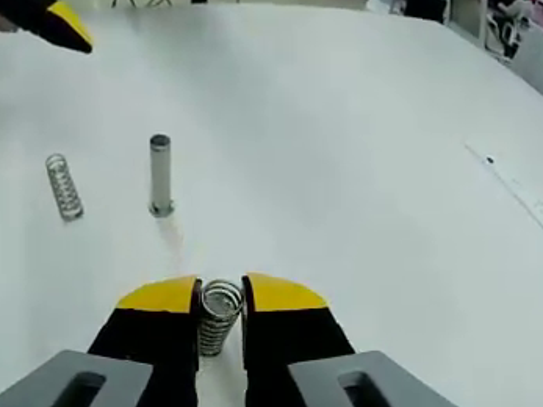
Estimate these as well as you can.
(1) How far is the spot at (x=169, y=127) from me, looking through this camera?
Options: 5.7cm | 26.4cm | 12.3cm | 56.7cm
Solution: 26.4cm
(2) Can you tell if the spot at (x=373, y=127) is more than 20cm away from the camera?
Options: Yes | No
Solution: Yes
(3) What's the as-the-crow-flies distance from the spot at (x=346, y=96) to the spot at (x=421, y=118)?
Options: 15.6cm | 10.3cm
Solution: 10.3cm
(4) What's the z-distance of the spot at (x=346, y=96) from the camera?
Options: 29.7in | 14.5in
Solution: 14.5in
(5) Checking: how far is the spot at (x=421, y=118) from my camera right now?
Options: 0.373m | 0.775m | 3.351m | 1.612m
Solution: 0.373m
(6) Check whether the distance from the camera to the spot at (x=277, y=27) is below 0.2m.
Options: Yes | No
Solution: No
